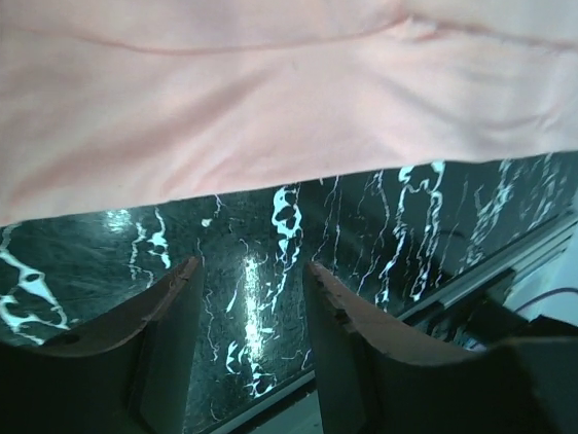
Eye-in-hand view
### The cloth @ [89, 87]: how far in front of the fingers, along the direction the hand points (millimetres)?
64

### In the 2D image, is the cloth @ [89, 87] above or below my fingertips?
above

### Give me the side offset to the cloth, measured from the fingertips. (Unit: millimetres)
left 67

